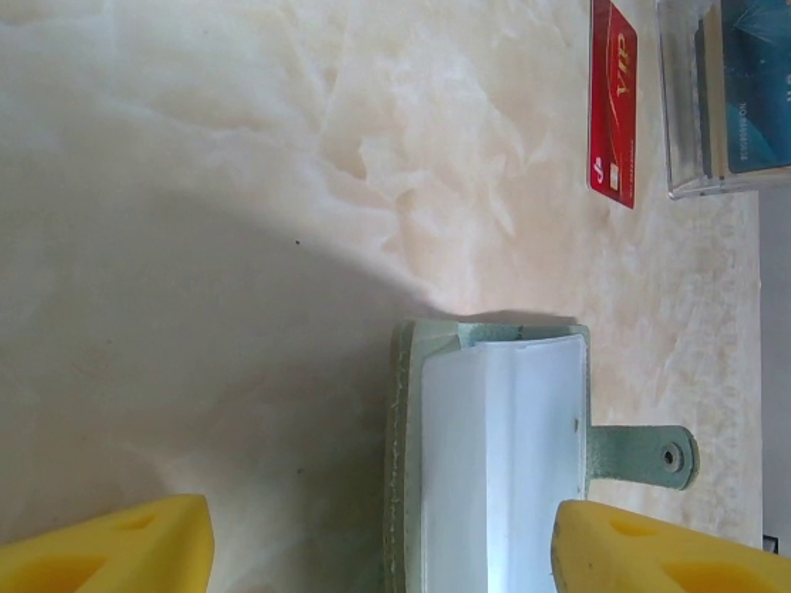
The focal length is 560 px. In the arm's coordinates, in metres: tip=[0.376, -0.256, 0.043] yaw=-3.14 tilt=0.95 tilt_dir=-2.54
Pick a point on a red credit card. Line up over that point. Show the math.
Red credit card: at (612, 37)
Where the gripper would land: (271, 491)
Gap right in the picture ≈ 0.176 m
Gap up in the picture ≈ 0.164 m
Picture right, in the arm's axes = (cos(yaw), sin(yaw)) = (cos(-3.14), sin(-3.14)) = (-1.000, -0.002)
Picture up, in the arm's axes = (-sin(yaw), cos(yaw)) = (0.002, -1.000)
Move = gap right × picture right + gap up × picture up = 0.176 × (-1.000, -0.002) + 0.164 × (0.002, -1.000) = (-0.176, -0.164) m
New position = tip + move = (0.376, -0.256) + (-0.176, -0.164) = (0.200, -0.420) m
Distance to move = √((-0.176)² + (-0.164)²) = 0.241 m
Lined up to begin with (within 0.02 m)? 0.241 ≥ 0.02, so no
